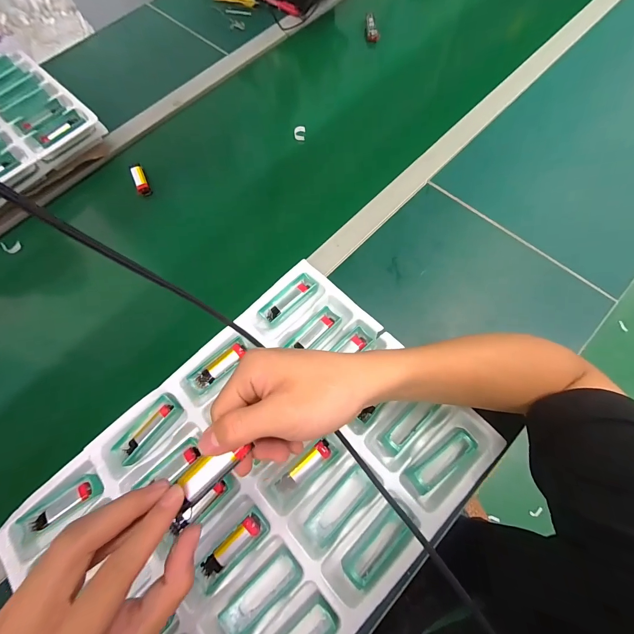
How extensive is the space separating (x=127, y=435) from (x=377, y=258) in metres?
0.38

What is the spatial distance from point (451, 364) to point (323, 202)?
90.0 cm

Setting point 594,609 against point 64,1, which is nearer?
point 594,609

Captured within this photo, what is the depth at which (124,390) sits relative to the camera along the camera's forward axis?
67.9 centimetres

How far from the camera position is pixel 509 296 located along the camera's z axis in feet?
1.32

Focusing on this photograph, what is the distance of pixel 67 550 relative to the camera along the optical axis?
15.0 cm

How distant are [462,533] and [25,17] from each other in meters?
2.21

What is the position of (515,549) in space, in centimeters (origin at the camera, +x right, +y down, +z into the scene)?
(18.3, 21.4, 29.0)

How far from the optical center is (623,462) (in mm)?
236

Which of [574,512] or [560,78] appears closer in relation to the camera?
[574,512]

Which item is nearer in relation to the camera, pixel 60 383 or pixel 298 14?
pixel 60 383

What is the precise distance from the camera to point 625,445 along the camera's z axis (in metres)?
0.24

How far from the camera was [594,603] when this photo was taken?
0.791ft

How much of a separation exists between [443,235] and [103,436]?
1.633 ft

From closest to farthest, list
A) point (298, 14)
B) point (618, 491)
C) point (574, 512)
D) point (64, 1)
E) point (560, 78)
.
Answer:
point (618, 491), point (574, 512), point (560, 78), point (298, 14), point (64, 1)

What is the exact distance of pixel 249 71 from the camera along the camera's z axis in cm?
84.8

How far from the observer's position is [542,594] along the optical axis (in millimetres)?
268

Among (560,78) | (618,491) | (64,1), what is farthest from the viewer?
(64,1)

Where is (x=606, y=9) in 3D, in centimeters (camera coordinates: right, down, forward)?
(52.7, -55.9, 57.2)

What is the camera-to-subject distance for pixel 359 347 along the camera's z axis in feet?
1.24

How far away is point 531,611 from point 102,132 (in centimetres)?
83.4

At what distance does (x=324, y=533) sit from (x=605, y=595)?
227 millimetres

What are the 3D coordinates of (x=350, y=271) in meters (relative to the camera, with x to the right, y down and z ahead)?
(0.047, -0.063, 0.440)
